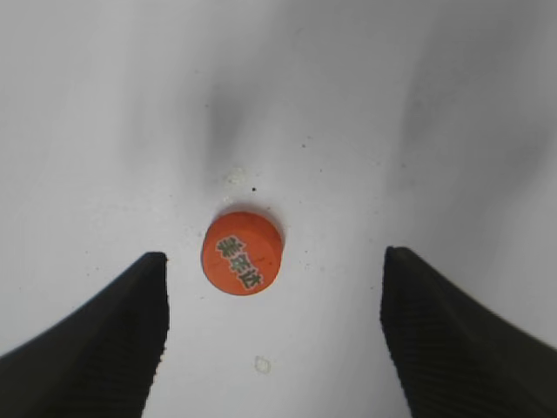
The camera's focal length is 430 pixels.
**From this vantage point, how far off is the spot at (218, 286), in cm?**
14.7 cm

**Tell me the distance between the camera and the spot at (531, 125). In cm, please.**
13.1 cm

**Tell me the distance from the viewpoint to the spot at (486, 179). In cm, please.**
13.8 cm

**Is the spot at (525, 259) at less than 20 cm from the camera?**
yes

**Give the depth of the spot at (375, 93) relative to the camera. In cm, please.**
13.0 cm

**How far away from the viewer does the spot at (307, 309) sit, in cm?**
16.1 cm

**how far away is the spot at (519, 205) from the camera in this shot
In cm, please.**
14.1 cm

